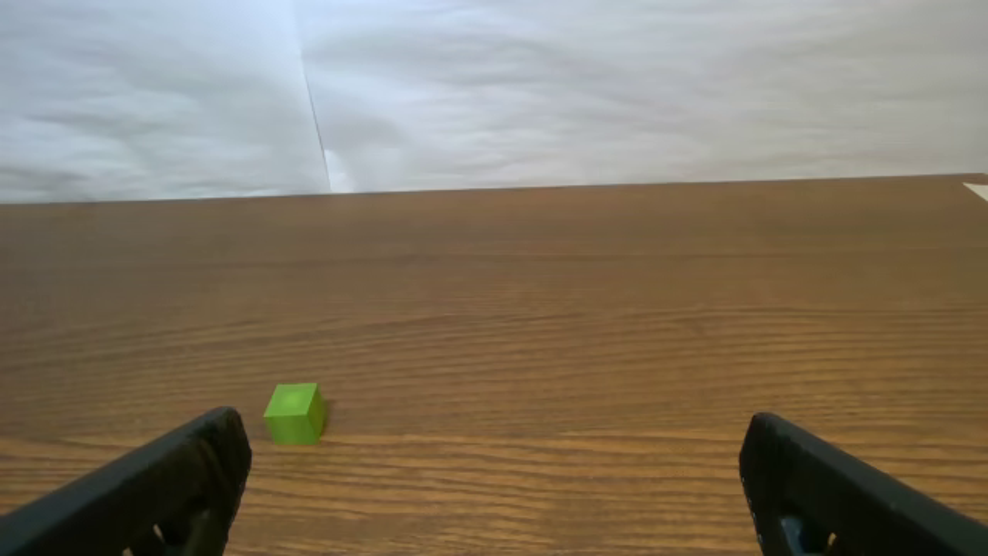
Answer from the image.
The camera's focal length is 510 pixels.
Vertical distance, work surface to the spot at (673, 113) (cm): 8.5
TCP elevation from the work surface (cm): 17.2
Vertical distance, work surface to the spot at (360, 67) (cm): 15.0
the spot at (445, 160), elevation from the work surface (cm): 3.8
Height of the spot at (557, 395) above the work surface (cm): 0.0
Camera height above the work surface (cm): 25.3
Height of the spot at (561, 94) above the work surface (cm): 11.1
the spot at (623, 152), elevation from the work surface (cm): 4.0
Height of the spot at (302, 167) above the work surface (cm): 3.5
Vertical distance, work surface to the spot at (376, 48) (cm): 16.9
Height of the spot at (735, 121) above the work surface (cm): 7.3
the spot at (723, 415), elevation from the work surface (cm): 0.0
